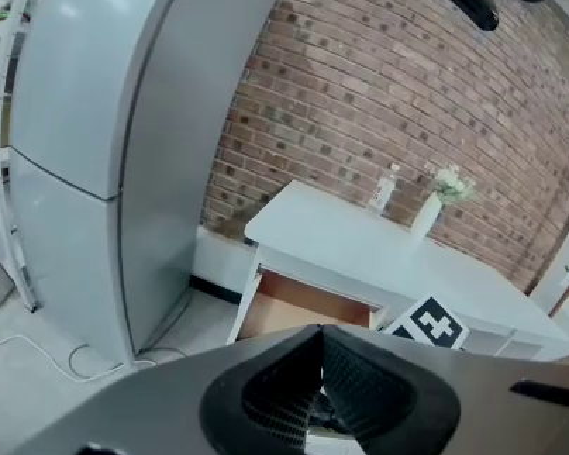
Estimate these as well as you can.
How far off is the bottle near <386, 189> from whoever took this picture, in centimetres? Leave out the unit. 71.6
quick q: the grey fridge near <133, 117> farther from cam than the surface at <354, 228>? no
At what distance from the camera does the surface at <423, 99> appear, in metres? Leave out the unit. 0.683
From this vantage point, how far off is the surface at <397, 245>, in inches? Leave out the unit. 23.6
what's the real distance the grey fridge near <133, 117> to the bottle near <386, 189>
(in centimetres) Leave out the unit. 77.1
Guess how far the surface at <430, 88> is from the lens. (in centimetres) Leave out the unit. 65.8
